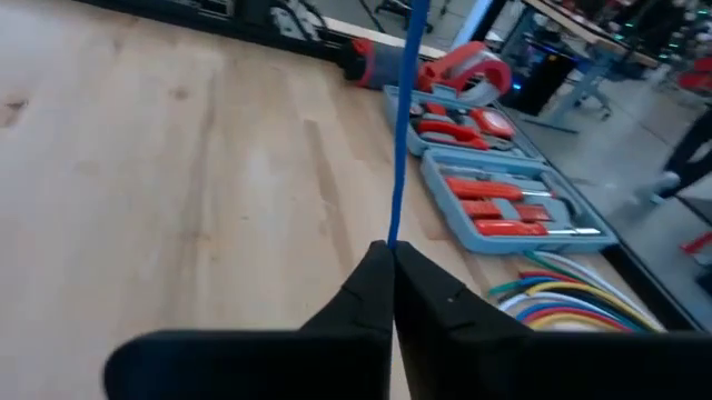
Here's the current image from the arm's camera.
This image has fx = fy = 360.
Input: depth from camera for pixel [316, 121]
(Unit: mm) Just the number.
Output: 386
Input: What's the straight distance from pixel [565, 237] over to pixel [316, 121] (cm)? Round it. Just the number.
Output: 28
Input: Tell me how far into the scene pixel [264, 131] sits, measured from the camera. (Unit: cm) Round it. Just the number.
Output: 34
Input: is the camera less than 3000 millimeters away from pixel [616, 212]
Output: Yes.
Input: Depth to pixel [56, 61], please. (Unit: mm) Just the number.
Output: 310
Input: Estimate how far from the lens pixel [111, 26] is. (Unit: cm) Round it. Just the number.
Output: 38
